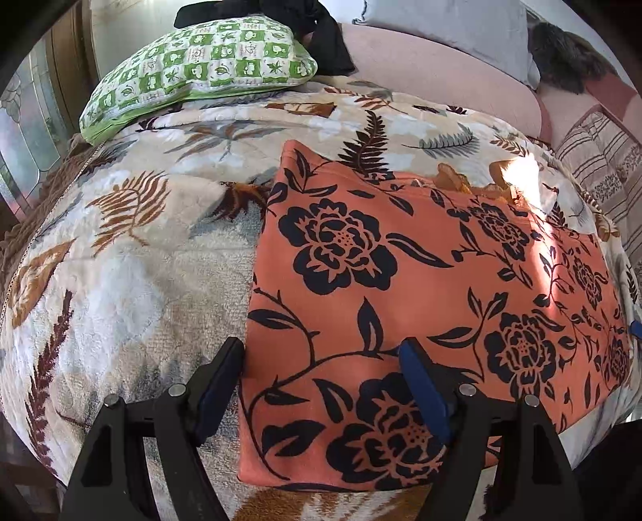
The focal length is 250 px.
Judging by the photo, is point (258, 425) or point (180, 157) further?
point (180, 157)

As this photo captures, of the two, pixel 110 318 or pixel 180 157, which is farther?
pixel 180 157

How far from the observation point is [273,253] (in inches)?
6.09

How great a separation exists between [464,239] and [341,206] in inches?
4.20

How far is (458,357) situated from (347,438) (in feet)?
0.26

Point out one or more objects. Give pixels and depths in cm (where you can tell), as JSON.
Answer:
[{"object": "orange cloth", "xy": [401, 289], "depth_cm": 15.1}, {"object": "striped cushion", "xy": [602, 168]}, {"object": "blanket", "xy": [133, 257], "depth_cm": 16.1}]

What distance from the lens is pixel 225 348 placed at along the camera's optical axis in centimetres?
10.4

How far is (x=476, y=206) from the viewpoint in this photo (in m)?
0.22

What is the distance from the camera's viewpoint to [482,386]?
11.4 cm

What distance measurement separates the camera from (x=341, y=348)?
0.13m

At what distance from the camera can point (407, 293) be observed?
14.9cm

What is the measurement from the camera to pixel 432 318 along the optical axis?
0.461ft

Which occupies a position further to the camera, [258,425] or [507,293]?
[507,293]

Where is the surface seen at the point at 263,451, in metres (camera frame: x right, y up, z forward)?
(-0.027, -0.083, 0.093)

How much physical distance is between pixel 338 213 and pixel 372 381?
0.12 meters

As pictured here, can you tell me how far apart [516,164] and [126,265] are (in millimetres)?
650

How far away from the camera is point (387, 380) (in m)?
0.12

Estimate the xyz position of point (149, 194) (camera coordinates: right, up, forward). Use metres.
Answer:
(-0.199, 0.095, 0.226)
